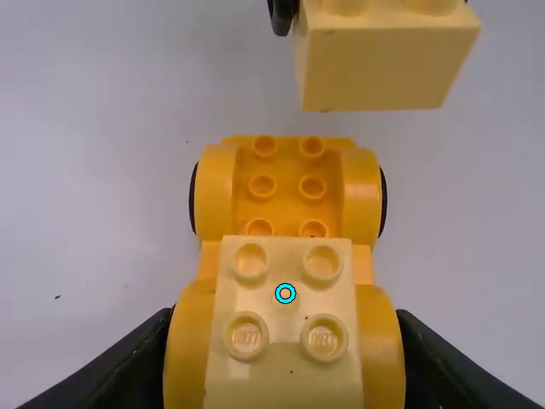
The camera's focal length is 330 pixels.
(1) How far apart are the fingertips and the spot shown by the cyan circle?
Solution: Around 1.0 inches.
